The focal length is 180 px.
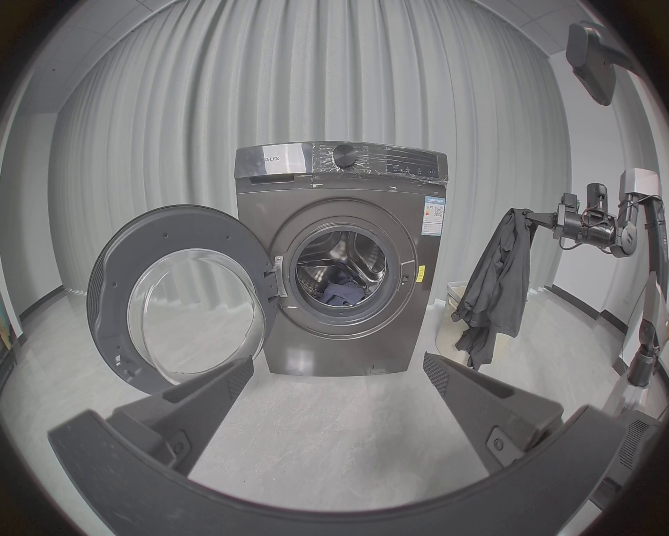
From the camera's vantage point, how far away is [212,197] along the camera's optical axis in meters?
0.90

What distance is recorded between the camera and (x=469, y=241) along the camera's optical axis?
1.11 metres

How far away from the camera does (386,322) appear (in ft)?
1.94

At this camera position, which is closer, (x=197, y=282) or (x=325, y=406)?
(x=325, y=406)

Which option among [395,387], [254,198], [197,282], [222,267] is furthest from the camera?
[197,282]

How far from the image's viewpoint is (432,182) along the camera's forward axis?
42.3 centimetres

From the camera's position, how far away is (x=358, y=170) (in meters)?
0.42

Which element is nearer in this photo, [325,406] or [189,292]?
[325,406]

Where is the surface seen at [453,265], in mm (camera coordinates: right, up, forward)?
(840, 13, 1129)

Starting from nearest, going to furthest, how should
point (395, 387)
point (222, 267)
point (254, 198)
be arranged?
point (222, 267)
point (254, 198)
point (395, 387)

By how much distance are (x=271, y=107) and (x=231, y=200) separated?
1.869ft

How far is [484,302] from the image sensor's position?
0.37 meters

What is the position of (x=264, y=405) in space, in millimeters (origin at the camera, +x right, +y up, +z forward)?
(-265, -523, 556)

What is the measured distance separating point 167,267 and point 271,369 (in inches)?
23.53

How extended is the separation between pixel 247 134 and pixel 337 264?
87.3 cm

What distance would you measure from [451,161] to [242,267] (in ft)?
3.97

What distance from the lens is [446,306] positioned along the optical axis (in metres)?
0.75

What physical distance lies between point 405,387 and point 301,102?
1.45 meters

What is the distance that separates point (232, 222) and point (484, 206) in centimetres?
145.2

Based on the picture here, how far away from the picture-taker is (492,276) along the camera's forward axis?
13.64 inches

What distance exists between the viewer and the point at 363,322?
0.59 metres

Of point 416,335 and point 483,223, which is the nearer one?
point 416,335

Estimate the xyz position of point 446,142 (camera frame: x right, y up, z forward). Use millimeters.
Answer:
(672, 747, 843)
